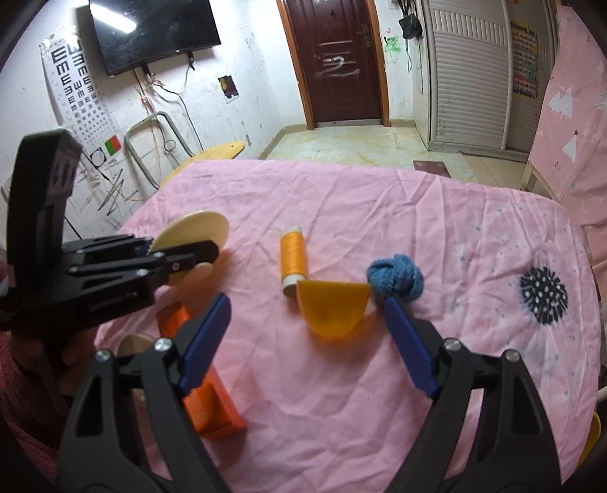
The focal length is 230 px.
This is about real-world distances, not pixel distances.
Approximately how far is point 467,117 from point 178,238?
207.9 centimetres

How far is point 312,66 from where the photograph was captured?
1.905m

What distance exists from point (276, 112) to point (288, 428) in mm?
2674

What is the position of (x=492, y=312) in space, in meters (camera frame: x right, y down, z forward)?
(0.117, 0.047, 0.108)

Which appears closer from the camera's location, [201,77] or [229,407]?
[229,407]

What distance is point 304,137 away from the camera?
90.14 inches

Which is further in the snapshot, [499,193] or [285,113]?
[285,113]

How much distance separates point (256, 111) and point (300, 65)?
711mm

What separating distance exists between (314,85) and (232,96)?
99.1 cm

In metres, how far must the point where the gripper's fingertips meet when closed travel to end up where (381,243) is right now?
0.074

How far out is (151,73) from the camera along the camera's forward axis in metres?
0.754

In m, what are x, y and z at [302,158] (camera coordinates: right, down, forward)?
(-0.039, -0.701, 1.946)

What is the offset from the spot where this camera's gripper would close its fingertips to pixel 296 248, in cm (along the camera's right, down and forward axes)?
(-0.9, -3.0, 3.6)

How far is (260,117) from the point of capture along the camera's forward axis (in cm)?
195.5

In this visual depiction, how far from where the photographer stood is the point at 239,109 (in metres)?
1.618

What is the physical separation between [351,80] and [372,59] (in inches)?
12.98

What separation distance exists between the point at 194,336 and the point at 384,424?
0.327 feet

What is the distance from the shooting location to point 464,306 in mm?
118

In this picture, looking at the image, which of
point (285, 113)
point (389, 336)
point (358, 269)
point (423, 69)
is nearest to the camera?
point (389, 336)

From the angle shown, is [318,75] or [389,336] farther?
[318,75]

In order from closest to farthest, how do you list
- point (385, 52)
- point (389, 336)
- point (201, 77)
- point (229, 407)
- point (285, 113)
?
point (229, 407), point (389, 336), point (201, 77), point (385, 52), point (285, 113)

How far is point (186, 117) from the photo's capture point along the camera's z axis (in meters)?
1.095

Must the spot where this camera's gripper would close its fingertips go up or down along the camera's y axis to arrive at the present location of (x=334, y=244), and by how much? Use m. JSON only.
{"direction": "up", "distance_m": 0.033}

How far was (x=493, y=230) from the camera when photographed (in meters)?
0.149

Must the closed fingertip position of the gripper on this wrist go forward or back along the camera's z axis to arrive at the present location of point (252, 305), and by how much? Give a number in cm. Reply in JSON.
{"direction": "forward", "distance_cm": 2.4}

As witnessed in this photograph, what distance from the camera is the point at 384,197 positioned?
0.663 ft

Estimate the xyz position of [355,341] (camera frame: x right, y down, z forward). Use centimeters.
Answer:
(2.8, 5.9, 12.3)
